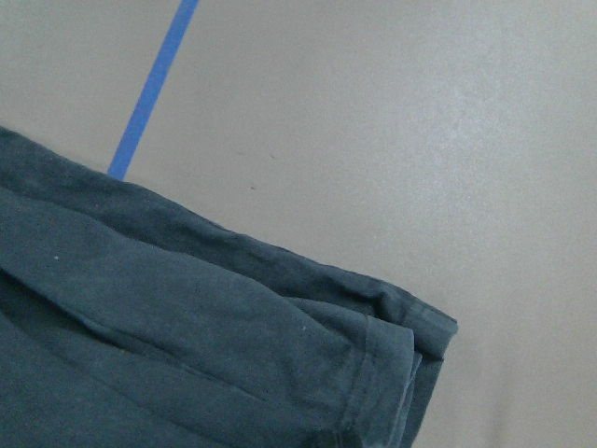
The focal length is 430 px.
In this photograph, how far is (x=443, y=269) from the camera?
23.0 centimetres

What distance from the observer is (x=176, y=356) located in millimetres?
198

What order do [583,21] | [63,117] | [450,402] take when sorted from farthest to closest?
[583,21] → [63,117] → [450,402]

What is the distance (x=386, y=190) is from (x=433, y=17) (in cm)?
11.6

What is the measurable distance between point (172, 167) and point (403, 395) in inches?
6.48

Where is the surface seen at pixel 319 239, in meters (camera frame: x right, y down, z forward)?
(0.011, 0.009, 0.231)

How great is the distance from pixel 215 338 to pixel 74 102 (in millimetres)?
157

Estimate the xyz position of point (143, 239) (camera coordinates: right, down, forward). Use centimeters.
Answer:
(-8.1, 0.9, 22.2)

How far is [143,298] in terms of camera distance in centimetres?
20.3

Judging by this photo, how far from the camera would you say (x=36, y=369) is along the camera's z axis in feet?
0.627

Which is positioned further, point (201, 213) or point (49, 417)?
point (201, 213)

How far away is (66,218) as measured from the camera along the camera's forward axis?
8.54 inches

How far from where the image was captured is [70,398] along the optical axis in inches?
7.40

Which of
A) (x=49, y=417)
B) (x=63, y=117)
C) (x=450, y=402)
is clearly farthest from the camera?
(x=63, y=117)

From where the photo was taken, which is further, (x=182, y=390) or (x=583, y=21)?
(x=583, y=21)

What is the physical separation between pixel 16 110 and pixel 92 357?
0.483ft

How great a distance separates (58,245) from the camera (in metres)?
0.210

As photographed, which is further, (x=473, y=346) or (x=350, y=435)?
(x=473, y=346)

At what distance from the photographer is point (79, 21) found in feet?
0.834

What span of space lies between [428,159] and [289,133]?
0.080 metres

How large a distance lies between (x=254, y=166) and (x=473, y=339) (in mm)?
148

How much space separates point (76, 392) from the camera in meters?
0.189

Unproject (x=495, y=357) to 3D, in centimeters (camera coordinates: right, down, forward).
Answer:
(10.1, 7.0, 22.1)
